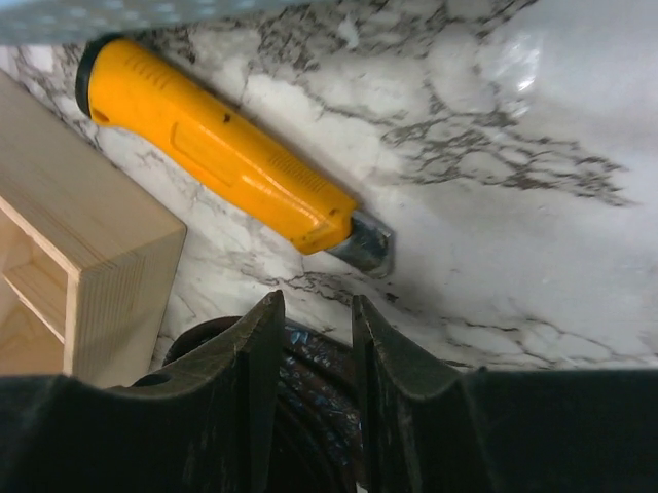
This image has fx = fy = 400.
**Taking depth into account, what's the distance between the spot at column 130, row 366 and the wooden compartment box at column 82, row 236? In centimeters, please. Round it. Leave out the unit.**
11

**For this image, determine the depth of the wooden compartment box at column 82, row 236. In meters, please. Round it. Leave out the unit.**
0.16

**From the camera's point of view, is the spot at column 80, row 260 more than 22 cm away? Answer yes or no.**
No.

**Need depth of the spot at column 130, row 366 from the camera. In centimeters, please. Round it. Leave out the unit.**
24

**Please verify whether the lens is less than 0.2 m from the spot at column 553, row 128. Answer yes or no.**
Yes.

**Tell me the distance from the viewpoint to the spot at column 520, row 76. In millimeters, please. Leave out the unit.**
105

